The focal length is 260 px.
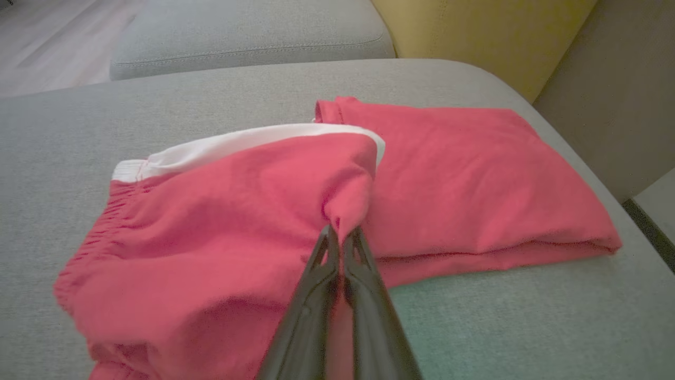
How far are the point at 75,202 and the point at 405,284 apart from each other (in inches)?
9.89

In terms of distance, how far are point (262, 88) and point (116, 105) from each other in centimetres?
15.7

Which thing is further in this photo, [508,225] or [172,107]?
[172,107]

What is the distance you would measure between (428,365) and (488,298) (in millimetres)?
59

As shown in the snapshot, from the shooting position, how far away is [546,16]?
1.340 ft

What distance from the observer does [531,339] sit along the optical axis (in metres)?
0.154

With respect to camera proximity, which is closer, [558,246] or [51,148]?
[558,246]

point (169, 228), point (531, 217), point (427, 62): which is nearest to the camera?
point (169, 228)

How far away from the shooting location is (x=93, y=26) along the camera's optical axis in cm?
139.2

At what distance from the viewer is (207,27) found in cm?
46.3

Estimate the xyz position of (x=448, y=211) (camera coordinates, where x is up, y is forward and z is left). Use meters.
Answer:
(0.000, 0.173, -0.074)

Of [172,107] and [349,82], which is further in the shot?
[349,82]

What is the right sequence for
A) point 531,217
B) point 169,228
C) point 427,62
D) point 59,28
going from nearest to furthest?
point 169,228
point 531,217
point 427,62
point 59,28

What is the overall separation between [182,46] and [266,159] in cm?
47.8

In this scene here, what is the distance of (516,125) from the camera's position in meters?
0.225

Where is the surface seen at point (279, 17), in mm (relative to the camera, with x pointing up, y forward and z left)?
(365, 482, 110)

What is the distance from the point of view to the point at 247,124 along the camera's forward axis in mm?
250

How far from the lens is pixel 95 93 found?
29.1cm

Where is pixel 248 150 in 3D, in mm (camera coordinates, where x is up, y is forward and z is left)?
(29, 124, 43)

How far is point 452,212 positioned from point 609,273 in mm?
126

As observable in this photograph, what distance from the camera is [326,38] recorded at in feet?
1.537

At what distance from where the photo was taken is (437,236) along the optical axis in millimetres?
166

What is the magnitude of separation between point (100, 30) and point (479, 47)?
1937 millimetres
